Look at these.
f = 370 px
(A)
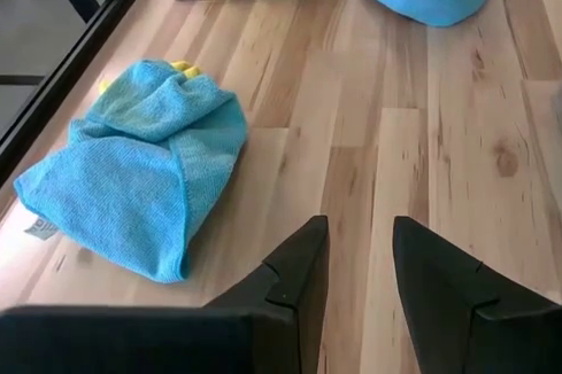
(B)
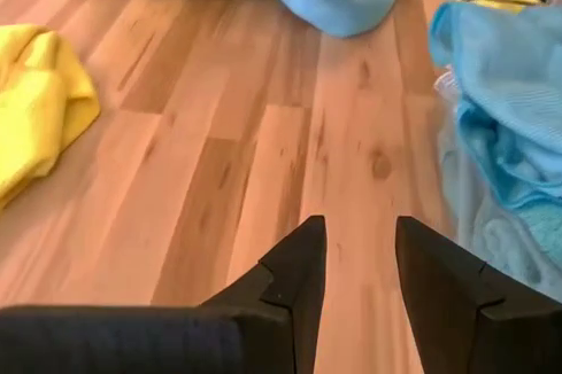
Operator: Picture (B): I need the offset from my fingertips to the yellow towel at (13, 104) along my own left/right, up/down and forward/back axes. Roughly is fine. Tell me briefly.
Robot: The move is 253 millimetres to the left, 7 millimetres up and 183 millimetres forward.
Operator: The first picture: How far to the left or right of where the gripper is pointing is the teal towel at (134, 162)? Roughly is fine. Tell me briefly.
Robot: 164 millimetres to the left or so.
